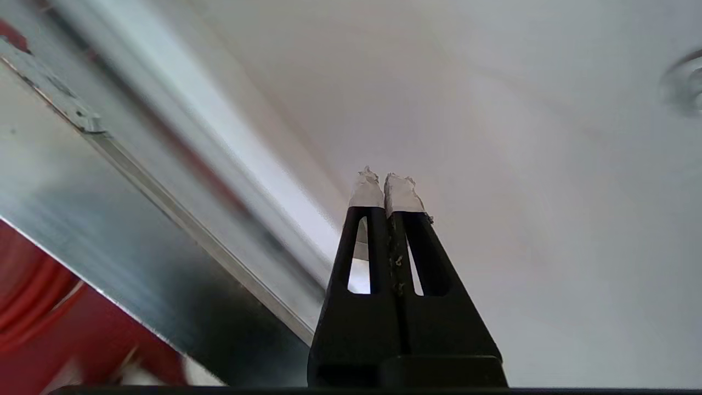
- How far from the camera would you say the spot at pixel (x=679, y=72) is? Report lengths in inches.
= 9.5
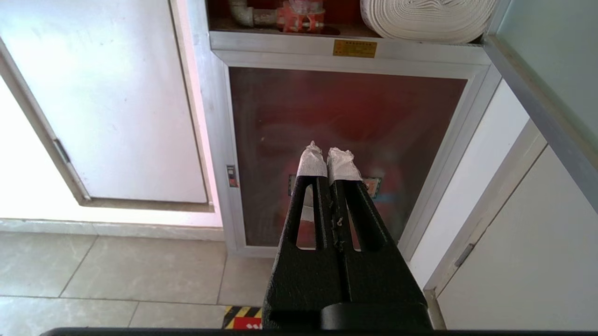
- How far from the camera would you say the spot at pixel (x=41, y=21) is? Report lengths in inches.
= 32.5
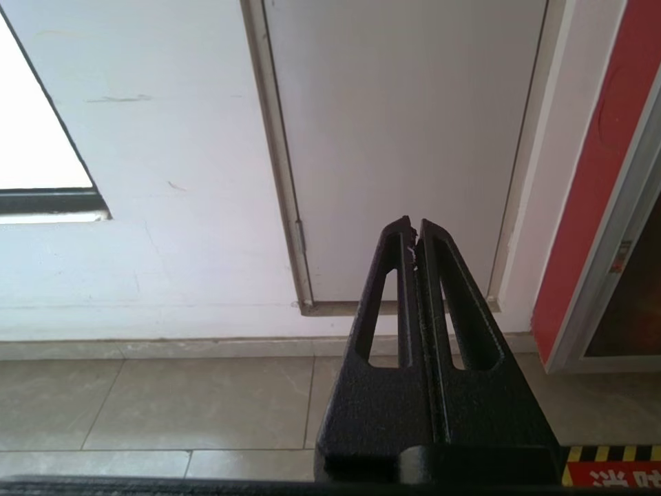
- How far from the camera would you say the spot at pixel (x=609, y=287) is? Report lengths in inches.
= 34.8
